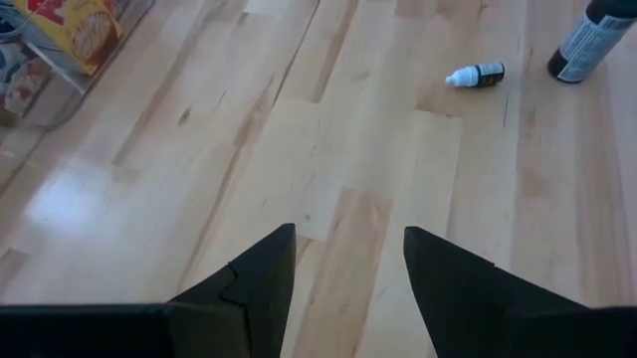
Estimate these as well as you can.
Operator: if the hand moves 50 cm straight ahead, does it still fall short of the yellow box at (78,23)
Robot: no
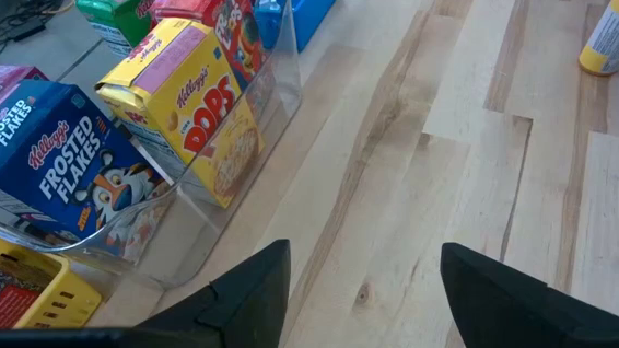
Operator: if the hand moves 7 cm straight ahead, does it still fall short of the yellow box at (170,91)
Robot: yes
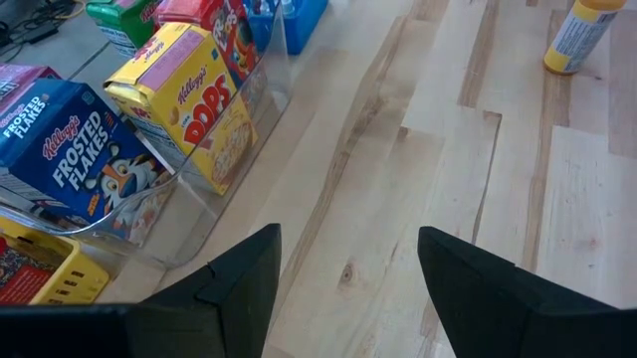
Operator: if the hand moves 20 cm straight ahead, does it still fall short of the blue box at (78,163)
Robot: no
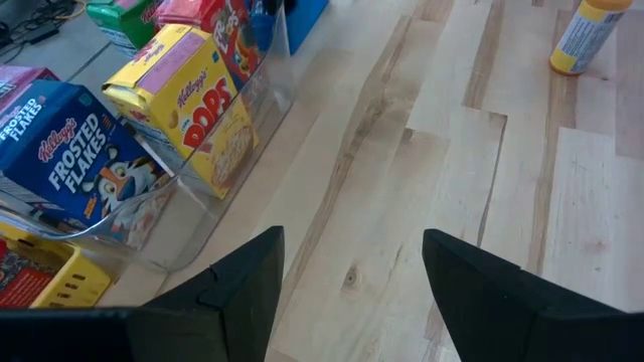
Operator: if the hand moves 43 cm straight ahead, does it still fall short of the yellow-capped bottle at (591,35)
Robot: no
